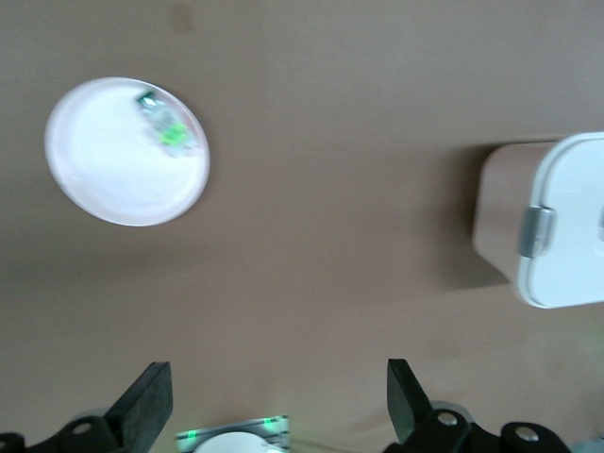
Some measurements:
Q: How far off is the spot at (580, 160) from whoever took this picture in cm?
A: 43.0 centimetres
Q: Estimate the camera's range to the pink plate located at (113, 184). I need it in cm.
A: 47.9 centimetres
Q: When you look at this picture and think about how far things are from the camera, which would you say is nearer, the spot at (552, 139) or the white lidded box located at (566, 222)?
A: The white lidded box located at (566, 222)
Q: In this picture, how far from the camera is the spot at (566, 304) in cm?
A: 49.6 centimetres
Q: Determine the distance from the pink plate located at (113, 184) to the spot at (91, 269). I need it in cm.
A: 12.9 centimetres
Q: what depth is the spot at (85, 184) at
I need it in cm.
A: 47.1 centimetres
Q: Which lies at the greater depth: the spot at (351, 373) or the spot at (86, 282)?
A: The spot at (351, 373)
